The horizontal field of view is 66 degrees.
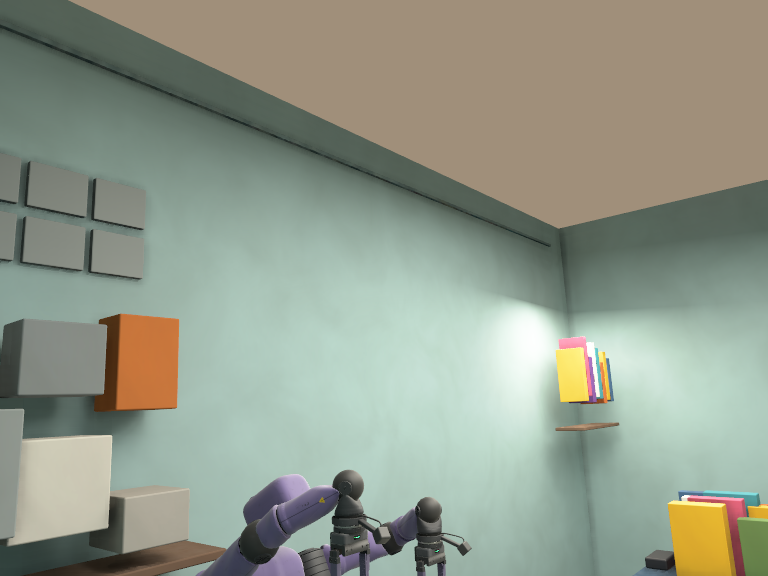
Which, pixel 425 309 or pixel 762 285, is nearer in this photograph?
pixel 425 309

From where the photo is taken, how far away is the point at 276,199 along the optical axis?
234.0 cm

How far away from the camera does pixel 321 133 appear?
2605 mm

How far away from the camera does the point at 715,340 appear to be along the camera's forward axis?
12.161ft

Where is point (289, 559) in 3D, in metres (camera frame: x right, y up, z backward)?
(-0.230, -0.660, -1.442)

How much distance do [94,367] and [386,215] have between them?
65.10 inches

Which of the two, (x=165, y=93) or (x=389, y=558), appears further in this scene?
(x=389, y=558)

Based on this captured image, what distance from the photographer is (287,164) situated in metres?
2.42

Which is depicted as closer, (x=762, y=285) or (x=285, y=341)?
(x=285, y=341)

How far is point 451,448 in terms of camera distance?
297.2 centimetres

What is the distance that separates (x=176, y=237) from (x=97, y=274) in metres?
0.30

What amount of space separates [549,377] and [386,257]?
1.74 meters

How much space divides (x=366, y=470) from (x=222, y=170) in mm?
1337

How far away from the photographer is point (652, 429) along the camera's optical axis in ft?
12.73

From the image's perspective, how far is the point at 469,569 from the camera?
2924 millimetres

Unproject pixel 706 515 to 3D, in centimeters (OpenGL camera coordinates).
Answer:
(140.4, -99.1, -258.4)

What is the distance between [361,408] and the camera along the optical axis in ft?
8.27

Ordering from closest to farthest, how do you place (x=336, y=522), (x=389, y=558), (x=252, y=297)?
(x=336, y=522), (x=252, y=297), (x=389, y=558)

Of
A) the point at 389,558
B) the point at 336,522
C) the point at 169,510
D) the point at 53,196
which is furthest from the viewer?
the point at 389,558

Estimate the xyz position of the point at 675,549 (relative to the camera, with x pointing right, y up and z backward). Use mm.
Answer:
(1300, -1166, -2646)

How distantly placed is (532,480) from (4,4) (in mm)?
3343

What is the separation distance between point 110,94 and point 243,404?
1.10 meters

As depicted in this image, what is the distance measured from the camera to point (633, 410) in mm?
3971
